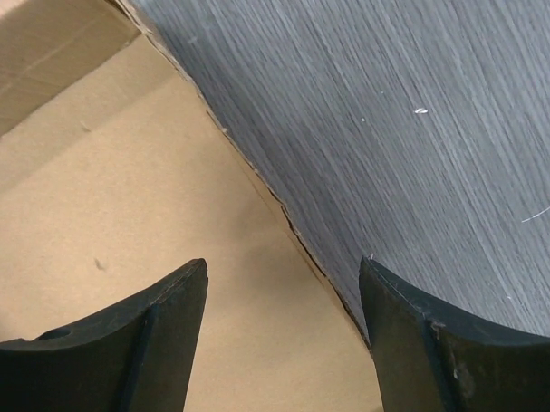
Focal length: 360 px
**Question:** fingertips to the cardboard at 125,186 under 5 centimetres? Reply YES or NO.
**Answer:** NO

